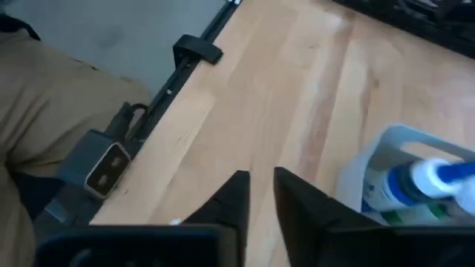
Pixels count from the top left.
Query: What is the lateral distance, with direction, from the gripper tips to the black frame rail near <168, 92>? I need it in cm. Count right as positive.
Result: -9.5
